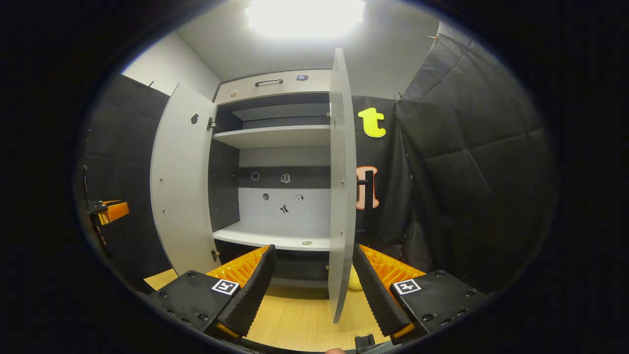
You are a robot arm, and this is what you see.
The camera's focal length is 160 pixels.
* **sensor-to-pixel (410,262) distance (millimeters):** 838
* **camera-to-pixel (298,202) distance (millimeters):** 790
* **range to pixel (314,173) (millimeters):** 790
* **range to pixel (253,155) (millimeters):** 791
